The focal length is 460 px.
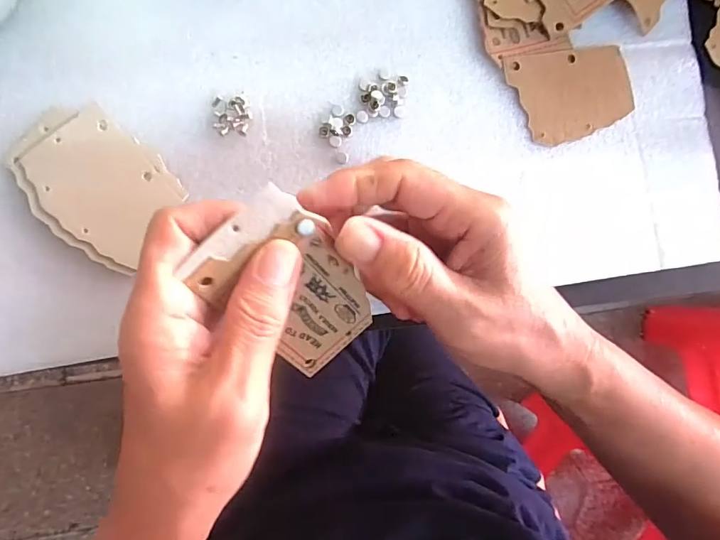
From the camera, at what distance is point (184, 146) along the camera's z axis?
25.9 cm

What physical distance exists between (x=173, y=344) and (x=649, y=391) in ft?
0.718

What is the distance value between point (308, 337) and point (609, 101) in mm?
236

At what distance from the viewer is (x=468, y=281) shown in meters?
0.188

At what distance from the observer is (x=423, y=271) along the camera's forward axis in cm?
18.0

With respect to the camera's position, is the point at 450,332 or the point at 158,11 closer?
the point at 450,332

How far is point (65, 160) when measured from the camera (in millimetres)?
246

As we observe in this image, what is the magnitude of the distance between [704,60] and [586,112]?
9.0cm

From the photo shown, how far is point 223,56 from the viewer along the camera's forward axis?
0.870ft

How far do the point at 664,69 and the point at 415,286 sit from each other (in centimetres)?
24.4

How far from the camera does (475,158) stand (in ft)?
0.906

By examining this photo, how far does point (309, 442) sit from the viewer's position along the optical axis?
40.2 centimetres

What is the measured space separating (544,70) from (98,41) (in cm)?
25.9

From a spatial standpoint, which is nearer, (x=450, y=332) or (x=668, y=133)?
(x=450, y=332)

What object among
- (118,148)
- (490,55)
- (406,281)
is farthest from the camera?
(490,55)

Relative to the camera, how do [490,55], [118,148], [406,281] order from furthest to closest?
[490,55] > [118,148] > [406,281]

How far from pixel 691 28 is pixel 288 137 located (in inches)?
10.54

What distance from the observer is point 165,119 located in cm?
25.8

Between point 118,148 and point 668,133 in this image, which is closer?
point 118,148

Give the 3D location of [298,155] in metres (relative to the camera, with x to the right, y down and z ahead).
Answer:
(-0.036, -0.066, 0.266)

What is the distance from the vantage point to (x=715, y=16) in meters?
0.297

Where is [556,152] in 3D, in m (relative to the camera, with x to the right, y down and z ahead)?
(0.120, -0.072, 0.282)

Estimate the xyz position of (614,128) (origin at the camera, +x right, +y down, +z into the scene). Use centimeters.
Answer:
(15.8, -8.8, 28.6)
